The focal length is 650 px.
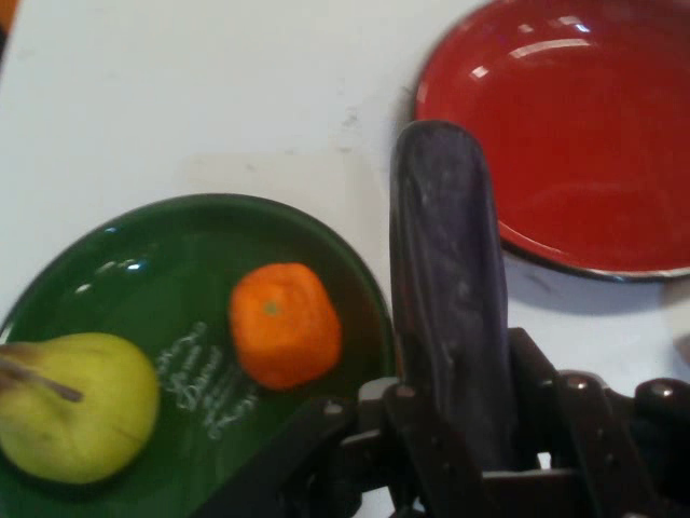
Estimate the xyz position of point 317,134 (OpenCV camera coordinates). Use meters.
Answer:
(-0.020, -0.088, 0.460)

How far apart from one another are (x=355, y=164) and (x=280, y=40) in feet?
0.440

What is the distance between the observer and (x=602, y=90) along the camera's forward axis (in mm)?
458

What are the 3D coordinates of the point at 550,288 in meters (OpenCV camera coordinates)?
(0.122, 0.018, 0.392)

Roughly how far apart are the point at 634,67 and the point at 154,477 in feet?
1.354

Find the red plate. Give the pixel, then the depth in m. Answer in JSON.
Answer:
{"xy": [570, 130], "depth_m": 0.443}

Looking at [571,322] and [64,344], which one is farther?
[571,322]

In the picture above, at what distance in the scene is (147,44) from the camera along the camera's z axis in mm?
513

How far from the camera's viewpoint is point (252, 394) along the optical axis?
36.9cm

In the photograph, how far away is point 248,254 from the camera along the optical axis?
40.5cm

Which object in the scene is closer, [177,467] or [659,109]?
[177,467]

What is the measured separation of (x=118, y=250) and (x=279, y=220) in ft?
0.333

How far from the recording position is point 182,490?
34.6cm

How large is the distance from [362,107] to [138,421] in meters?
0.266

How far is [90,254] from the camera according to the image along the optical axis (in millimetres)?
392

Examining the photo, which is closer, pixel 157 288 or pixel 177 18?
pixel 157 288

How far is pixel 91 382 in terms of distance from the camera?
30.5cm

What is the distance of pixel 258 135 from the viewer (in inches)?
18.23

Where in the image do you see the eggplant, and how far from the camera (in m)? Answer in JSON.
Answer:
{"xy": [449, 313], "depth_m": 0.169}
